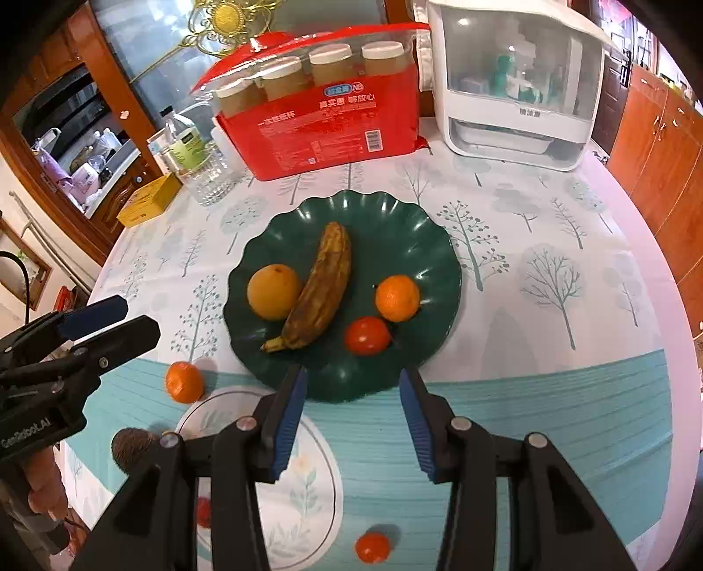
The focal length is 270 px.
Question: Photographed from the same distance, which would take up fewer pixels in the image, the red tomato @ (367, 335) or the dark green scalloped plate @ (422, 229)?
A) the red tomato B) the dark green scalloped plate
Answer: A

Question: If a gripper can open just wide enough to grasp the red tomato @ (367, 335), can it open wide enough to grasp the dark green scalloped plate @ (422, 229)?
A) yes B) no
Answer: B

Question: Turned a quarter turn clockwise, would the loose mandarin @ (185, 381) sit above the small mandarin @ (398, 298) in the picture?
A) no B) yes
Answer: B

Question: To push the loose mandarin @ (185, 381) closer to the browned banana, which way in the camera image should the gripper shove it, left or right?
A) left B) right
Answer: B

